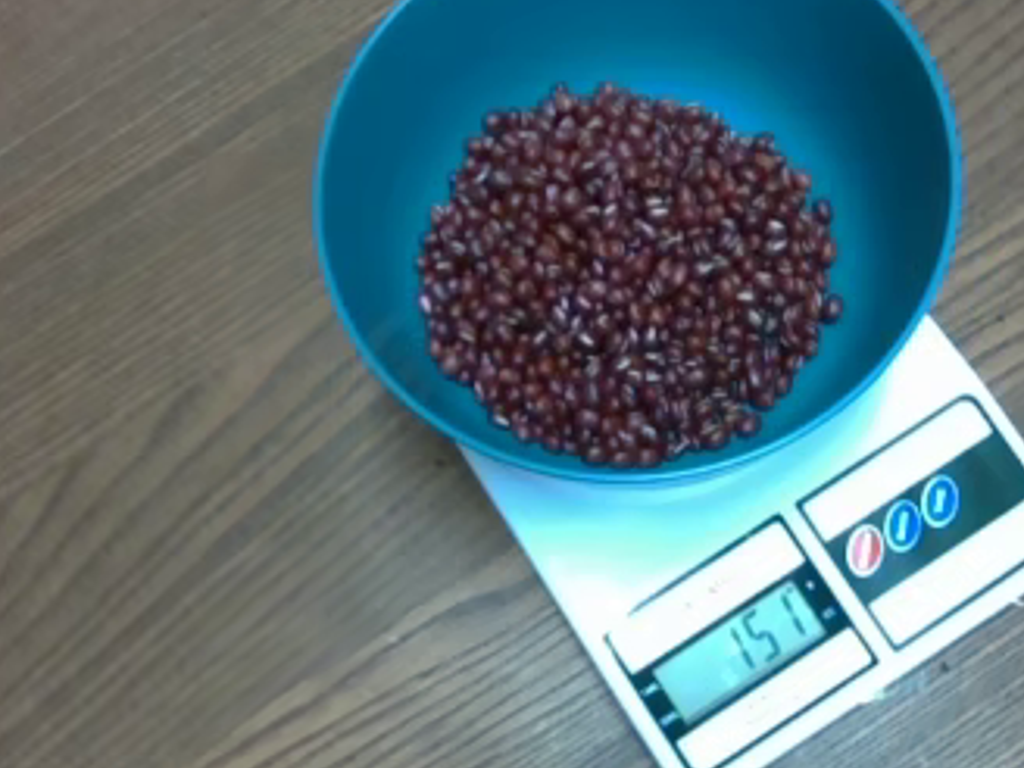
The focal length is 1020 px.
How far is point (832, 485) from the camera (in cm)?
32.3
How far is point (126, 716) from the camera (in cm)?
34.2
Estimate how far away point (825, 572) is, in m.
0.319
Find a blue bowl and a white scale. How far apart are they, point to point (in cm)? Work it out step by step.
Blue bowl: at (769, 35), depth ≈ 30.5 cm
White scale: at (763, 585), depth ≈ 31.9 cm
Gap in the image plane ≈ 16.7 cm
Depth gap = 31.9 − 30.5 = 1.4 cm
Distance = √(gap in the image plane² + depth gap²) = √(16.7² + 1.4²) = 16.8 cm
